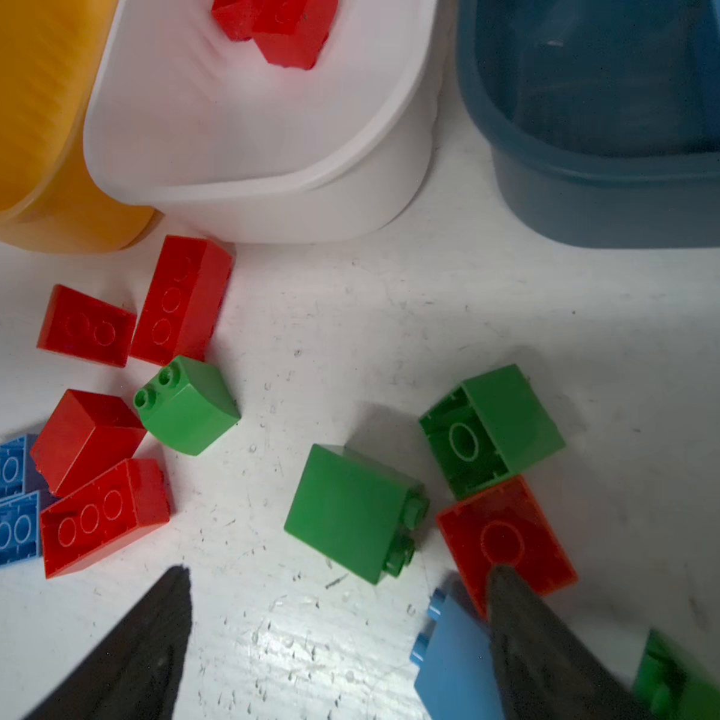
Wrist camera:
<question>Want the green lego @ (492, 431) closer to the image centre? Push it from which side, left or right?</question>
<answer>right</answer>
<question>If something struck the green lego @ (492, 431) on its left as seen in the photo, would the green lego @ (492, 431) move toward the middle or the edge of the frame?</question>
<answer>the edge</answer>
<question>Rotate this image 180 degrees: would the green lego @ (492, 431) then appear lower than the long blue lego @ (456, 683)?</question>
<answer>yes</answer>
